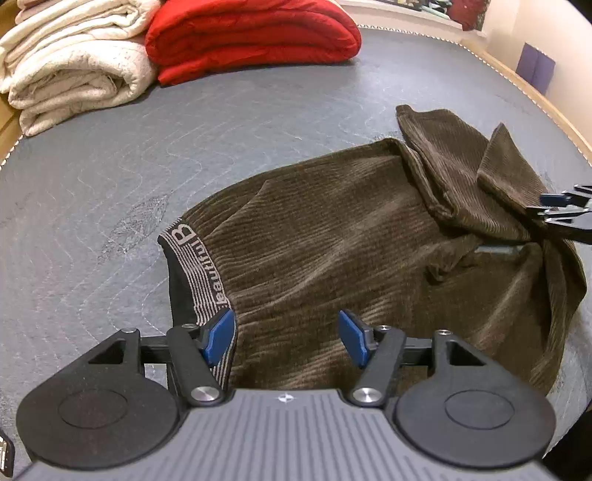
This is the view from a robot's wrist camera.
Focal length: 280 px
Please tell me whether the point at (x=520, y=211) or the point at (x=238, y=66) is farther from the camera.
the point at (x=238, y=66)
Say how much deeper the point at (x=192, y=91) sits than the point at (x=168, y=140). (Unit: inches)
approximately 4.4 inches
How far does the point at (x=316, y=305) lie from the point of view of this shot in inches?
approximately 10.6 inches
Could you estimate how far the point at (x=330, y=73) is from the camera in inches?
approximately 24.3 inches
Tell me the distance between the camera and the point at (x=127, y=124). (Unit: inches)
approximately 20.5 inches
